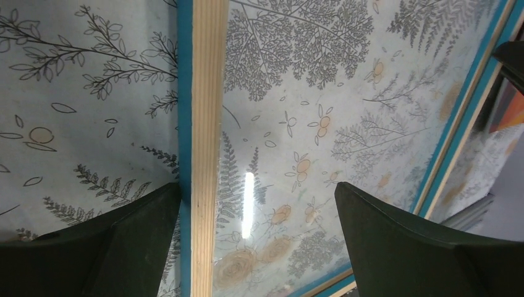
To bring the tool in line with the pane located at <344, 74>, nudge it right.
The along-axis distance from the fingertips to the pane located at <344, 74> works out to 79 millimeters.
